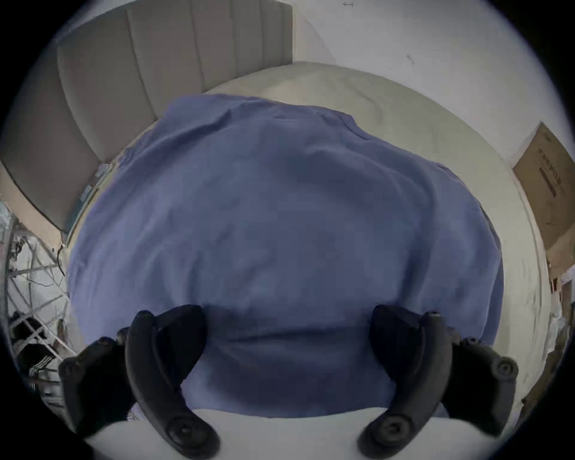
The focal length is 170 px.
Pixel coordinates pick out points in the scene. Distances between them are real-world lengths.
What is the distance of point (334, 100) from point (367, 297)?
310mm

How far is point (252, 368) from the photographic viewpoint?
98mm

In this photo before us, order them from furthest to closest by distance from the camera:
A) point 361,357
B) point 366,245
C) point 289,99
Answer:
point 289,99 > point 366,245 > point 361,357

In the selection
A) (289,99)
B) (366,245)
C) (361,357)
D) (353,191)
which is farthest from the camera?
(289,99)

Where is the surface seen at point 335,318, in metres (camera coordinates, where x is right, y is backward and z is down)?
(0.036, -0.116, 0.067)

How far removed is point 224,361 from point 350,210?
170 mm

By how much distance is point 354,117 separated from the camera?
20.4 cm

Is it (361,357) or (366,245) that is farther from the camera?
(366,245)

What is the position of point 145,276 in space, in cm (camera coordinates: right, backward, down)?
(-13.8, -12.4, 4.4)

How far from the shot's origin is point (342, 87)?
0.960ft

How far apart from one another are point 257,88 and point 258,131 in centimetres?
20.6

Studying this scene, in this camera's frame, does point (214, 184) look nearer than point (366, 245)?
No

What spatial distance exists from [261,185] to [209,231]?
6.8 cm

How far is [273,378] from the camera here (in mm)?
95

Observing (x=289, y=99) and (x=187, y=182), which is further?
(x=289, y=99)

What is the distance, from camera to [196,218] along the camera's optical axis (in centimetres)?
14.9

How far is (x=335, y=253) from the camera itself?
138mm

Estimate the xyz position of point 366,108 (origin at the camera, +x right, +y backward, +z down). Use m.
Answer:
(0.139, -0.230, -0.217)

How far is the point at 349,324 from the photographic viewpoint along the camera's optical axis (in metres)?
0.115

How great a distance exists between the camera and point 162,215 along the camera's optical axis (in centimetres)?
14.8

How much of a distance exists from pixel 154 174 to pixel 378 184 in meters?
0.278

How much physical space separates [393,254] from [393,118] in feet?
0.837

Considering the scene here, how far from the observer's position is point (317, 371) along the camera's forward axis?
0.097m
